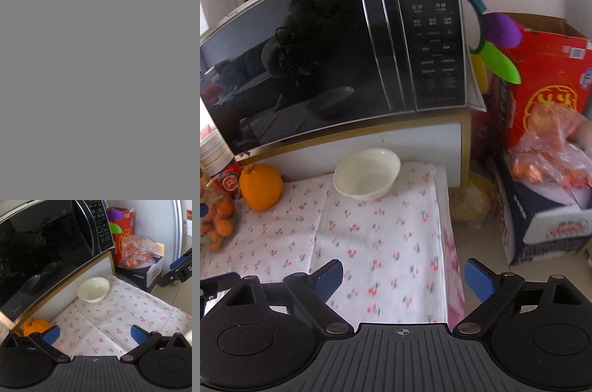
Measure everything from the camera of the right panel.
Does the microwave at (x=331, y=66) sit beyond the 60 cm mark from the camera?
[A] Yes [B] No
B
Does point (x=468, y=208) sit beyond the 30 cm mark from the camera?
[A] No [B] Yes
B
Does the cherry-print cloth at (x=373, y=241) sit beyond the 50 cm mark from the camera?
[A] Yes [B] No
B
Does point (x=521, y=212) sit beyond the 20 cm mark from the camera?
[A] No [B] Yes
B
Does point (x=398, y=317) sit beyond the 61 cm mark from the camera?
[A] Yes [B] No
B
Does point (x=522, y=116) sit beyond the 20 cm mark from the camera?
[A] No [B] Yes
B
